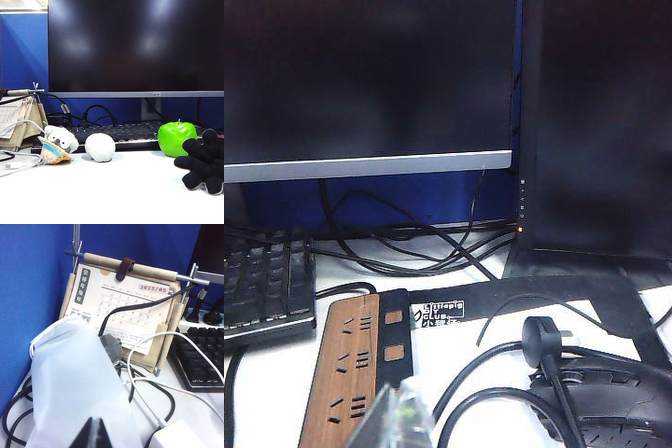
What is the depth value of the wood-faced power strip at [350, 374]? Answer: roughly 29.0 centimeters
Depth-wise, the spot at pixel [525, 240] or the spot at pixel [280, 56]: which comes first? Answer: the spot at pixel [280, 56]
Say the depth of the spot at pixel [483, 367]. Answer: roughly 33.4 centimeters
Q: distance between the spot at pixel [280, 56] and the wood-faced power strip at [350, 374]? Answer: roughly 25.0 centimeters
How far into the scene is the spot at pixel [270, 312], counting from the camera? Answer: roughly 35.1 centimeters
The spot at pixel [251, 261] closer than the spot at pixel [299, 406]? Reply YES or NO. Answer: NO
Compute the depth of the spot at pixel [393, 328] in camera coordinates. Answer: roughly 33.0 centimeters
